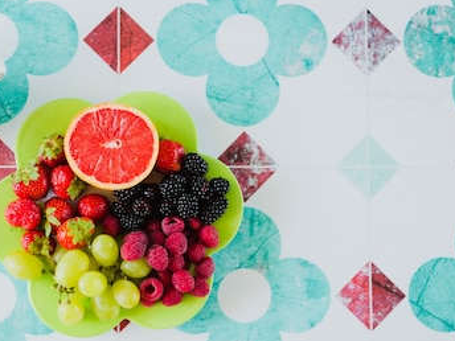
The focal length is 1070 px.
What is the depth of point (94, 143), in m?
0.889
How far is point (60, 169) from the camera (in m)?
0.907
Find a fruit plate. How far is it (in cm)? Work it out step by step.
Position in the image: (46, 284)
Edges: (54, 329), (152, 94)
Span in pixels = √((152 - 54)² + (329 - 94)²) = 255 px
Physical span ≈ 22.4 cm
Depth = focal length × physical span / span in pixels = 1070 × 22.4 / 255 = 94.0 cm
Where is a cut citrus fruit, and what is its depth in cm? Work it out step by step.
Position in the image: (111, 146)
Edges: (65, 140), (158, 151)
Span in pixels = √((158 - 65)² + (151 - 140)²) = 94 px
Physical span ≈ 7.7 cm
Depth = focal length × physical span / span in pixels = 1070 × 7.7 / 94 = 87.6 cm
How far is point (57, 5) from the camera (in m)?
0.973
